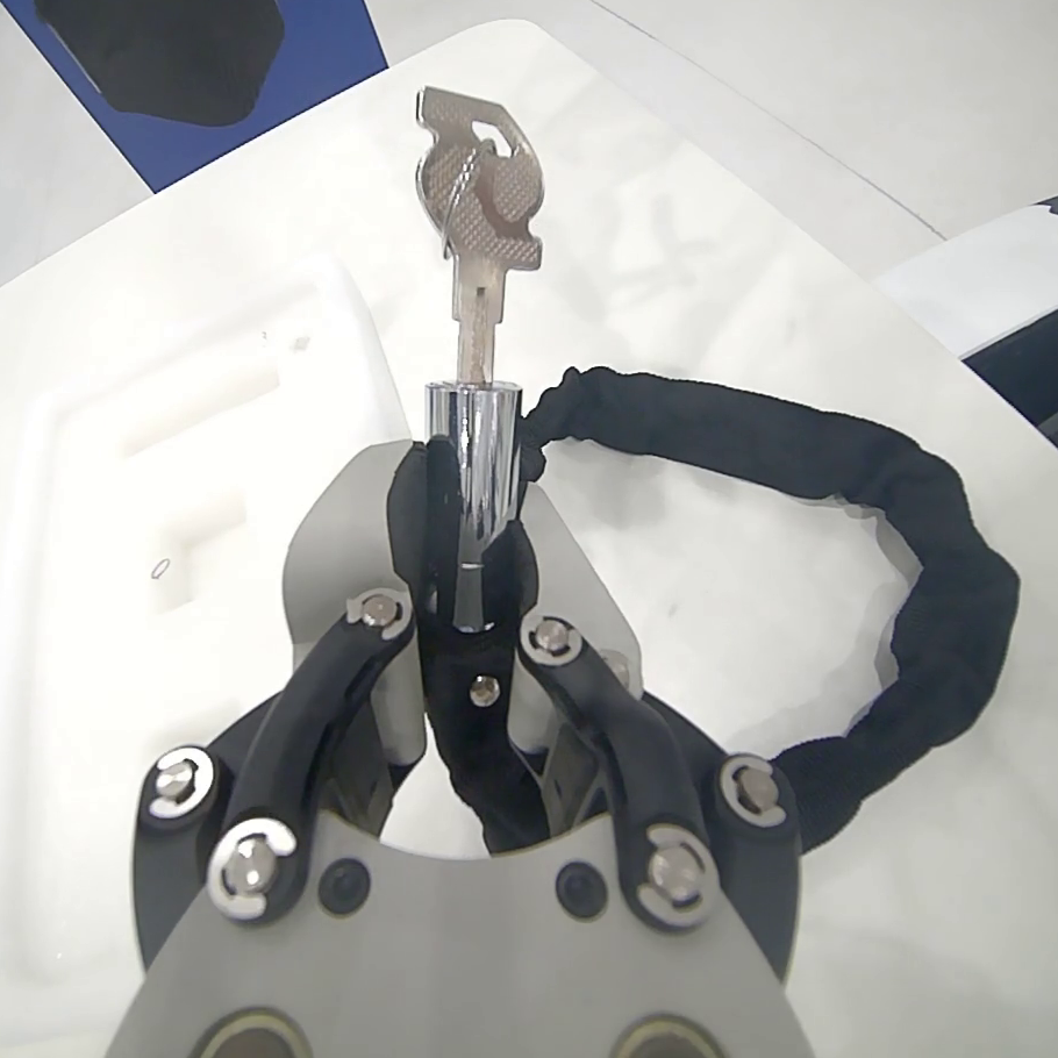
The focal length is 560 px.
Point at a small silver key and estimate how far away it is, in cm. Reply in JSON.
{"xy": [480, 198], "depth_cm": 9.7}
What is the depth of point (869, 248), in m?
0.991
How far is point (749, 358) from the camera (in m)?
0.244
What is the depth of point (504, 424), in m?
0.102
